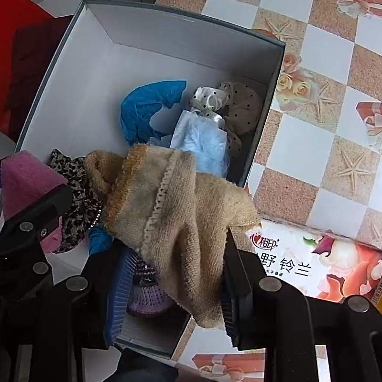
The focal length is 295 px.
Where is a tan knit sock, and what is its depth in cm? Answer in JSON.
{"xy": [172, 209], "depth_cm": 9.3}
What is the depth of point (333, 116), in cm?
30.2
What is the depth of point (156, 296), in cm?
24.8
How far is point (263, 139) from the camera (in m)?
0.313
